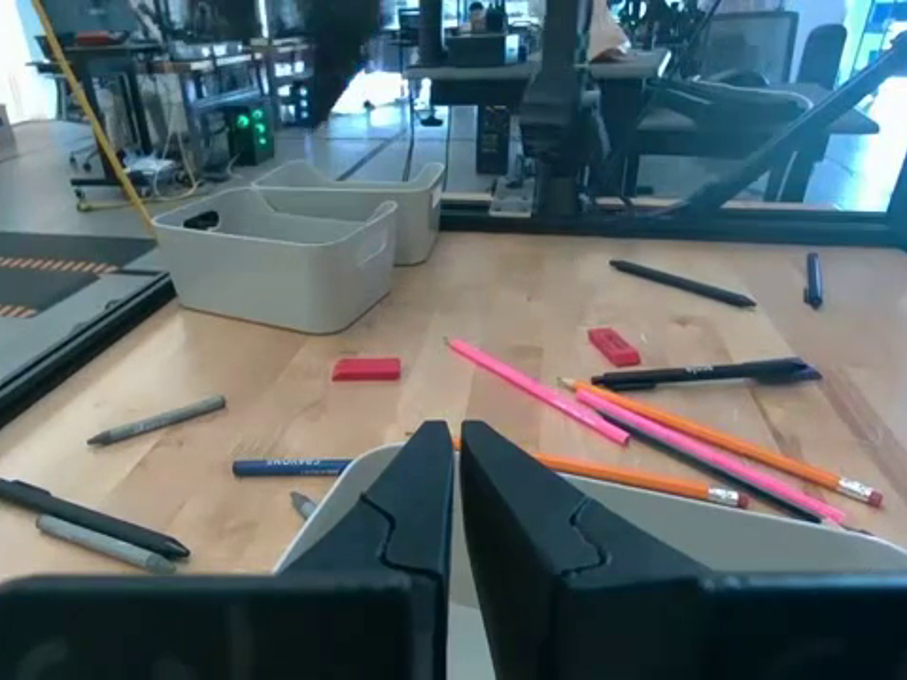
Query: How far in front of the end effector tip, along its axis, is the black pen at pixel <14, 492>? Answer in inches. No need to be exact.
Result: Looks like 7 inches.
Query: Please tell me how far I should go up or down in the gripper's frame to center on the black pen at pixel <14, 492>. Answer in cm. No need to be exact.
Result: The up/down move of the end effector in its own frame that lines it up with the black pen at pixel <14, 492> is 13 centimeters down.
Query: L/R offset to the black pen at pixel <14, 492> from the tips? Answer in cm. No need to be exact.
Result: 22 centimeters to the left to line up with the black pen at pixel <14, 492>.
